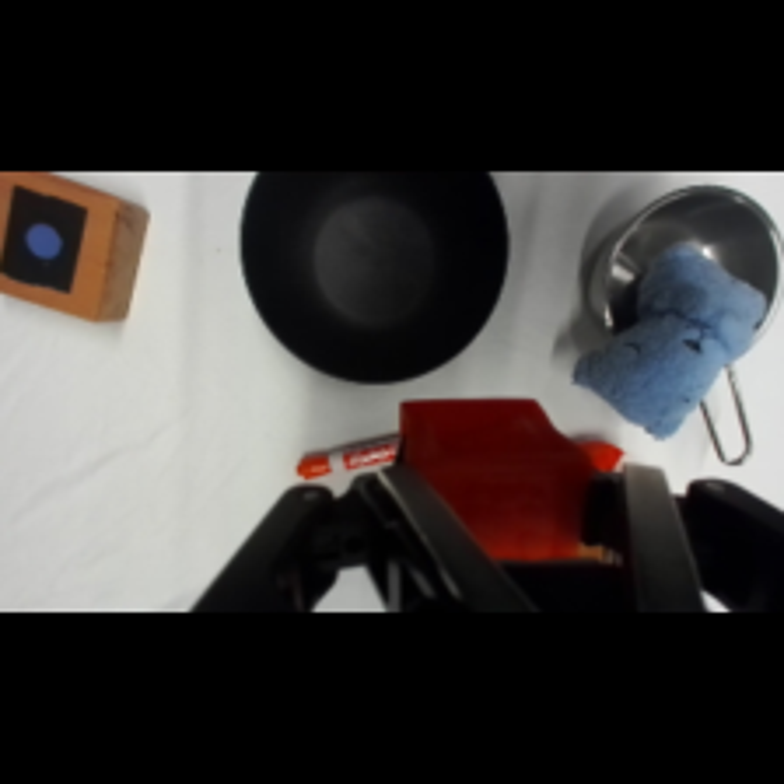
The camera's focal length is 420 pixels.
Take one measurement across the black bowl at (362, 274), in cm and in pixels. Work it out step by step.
True size ≈ 17.2 cm
Edge pixels: (246, 278), (502, 278)
Size in the image = 502 - 246 = 256 px
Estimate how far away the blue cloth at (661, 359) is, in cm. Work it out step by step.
True size ≈ 11.8 cm
Edge pixels: (622, 412), (725, 274)
Size in the image = sqrt((725 - 622)^2 + (412 - 274)^2) = 172 px
Depth = focal length * true size / size in the image = 420 * 11.8 / 172 = 28.8 cm
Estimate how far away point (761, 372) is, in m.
0.370
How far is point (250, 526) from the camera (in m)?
0.377
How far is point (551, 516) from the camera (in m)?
0.125
